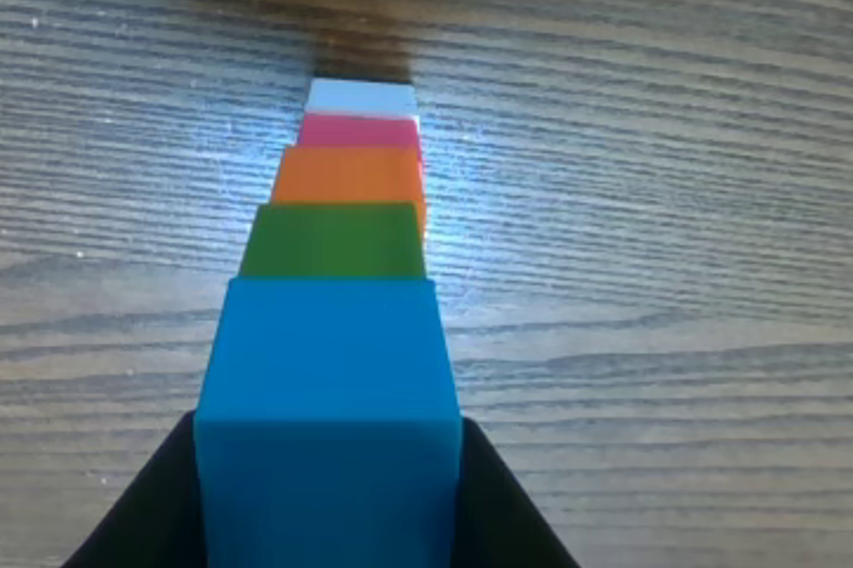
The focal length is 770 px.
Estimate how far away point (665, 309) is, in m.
0.221
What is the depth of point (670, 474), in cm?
24.6
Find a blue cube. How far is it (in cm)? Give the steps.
Pixel: (328, 418)
Edge pixels: (196, 439), (460, 439)
Span in pixels = 460 − 196 = 264 px
Real span ≈ 2.5 cm
Depth = focal length × real span ÷ span in pixels = 770 × 2.5 ÷ 264 = 7.3 cm
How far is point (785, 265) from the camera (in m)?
0.215
